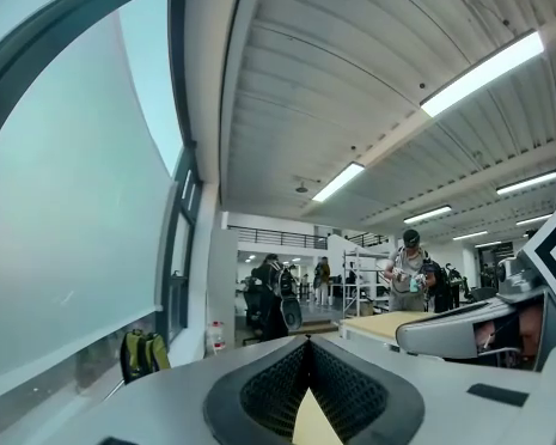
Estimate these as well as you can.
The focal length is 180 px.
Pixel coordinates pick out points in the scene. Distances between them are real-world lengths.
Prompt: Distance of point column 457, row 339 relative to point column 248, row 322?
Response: 3.06 m

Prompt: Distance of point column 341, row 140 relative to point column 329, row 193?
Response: 0.84 m

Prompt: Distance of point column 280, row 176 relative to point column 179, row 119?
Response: 1.82 m

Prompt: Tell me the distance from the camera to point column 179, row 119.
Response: 1.57 m

